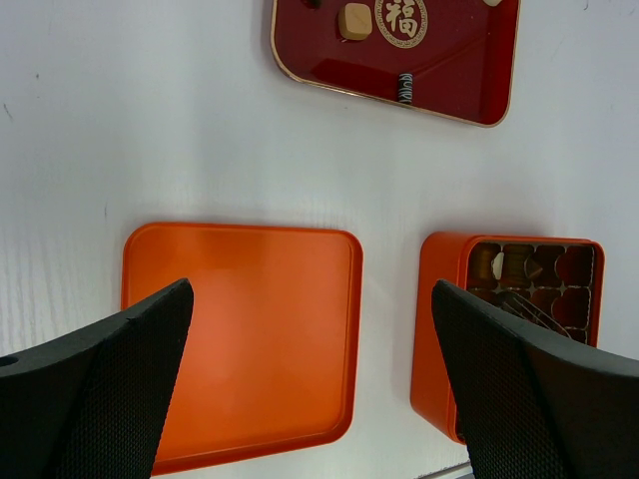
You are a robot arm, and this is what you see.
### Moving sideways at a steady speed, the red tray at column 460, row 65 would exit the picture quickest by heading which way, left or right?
right

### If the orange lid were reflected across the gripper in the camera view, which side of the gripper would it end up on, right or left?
right

